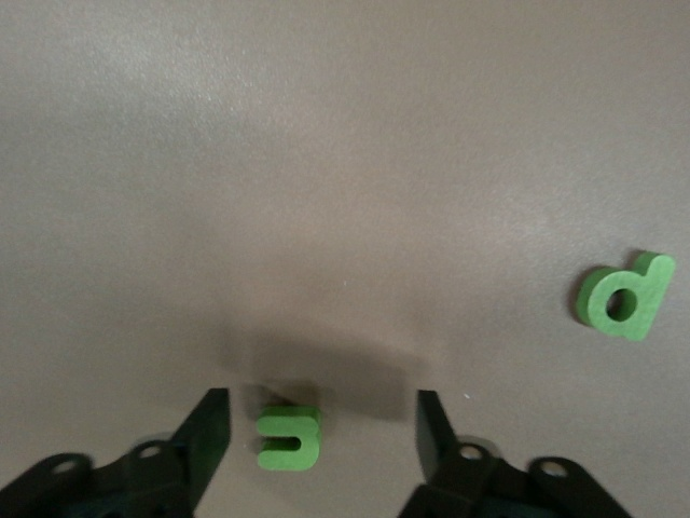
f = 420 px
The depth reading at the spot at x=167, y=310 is 15.9 centimeters.
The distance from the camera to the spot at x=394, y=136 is 14.7 centimeters.
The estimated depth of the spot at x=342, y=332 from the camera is 15.9 centimeters.
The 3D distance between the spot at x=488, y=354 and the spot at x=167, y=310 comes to 12.4 centimeters.
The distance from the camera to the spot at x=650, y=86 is 14.2 centimeters.
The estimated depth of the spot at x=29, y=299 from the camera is 16.0 centimeters.
